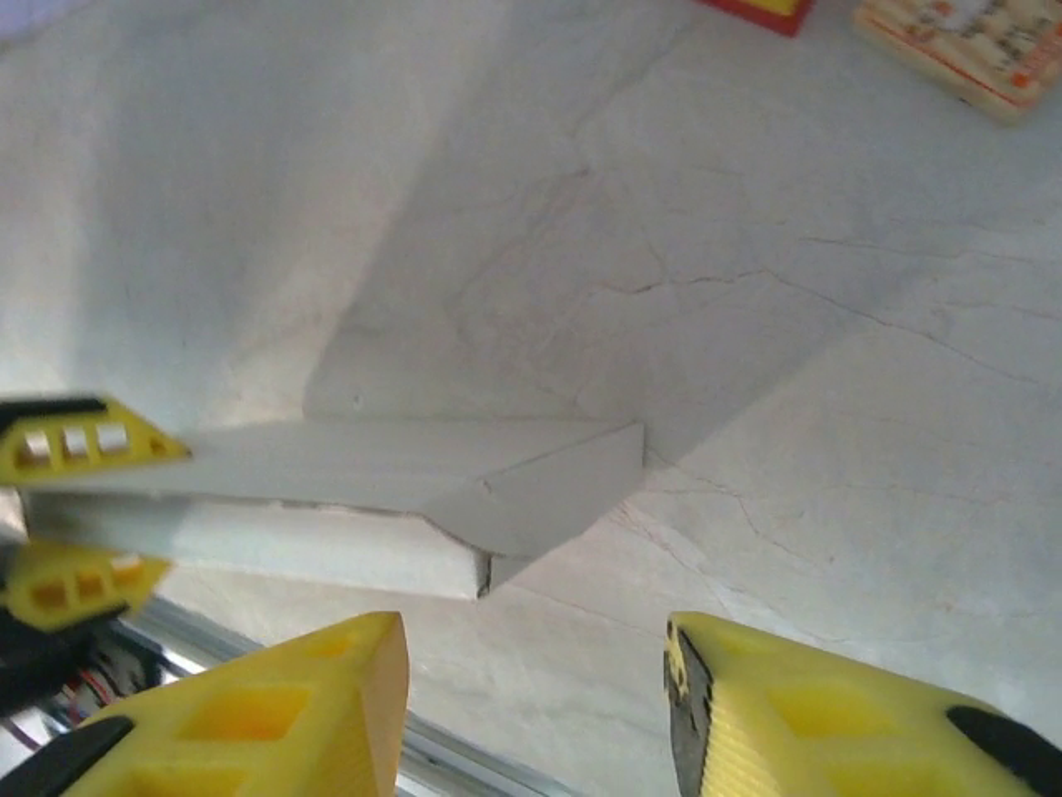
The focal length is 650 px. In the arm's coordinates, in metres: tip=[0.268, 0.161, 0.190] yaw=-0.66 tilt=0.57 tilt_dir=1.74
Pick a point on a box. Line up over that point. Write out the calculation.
Box: pixel (415, 488)
Going straight down, the gripper lands at: (729, 452)
Offset right in the picture ≈ -0.060 m
Offset up in the picture ≈ 0.007 m (as if seen from straight overhead; perspective puts the point's pixel below the landing spot)
Picture right, in the arm's axes = (cos(yaw), sin(yaw)) = (cos(-0.66), sin(-0.66)) = (0.790, -0.613)
Picture up, in the arm's axes = (-sin(yaw), cos(yaw)) = (0.613, 0.790)
Move = offset right × picture right + offset up × picture up = -0.060 × (0.790, -0.613) + 0.007 × (0.613, 0.790) = (-0.043, 0.042) m
Goal = tip + move = (0.268, 0.161) + (-0.043, 0.042) = (0.225, 0.203) m
Length of the move = √((-0.043)² + 0.042²) = 0.060 m
Already lined up (within 0.02 m)? 0.060 ≥ 0.02, so no
